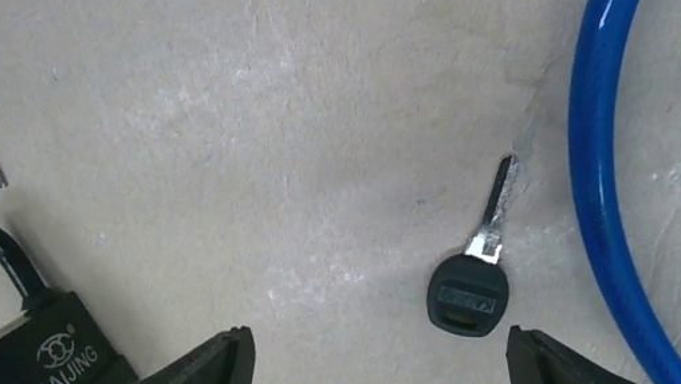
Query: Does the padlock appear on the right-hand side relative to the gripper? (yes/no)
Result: No.
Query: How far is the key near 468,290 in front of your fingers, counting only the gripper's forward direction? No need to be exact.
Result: ~4 cm.
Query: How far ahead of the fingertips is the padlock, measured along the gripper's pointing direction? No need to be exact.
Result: ~1 cm.
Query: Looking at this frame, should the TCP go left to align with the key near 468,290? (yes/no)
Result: No.
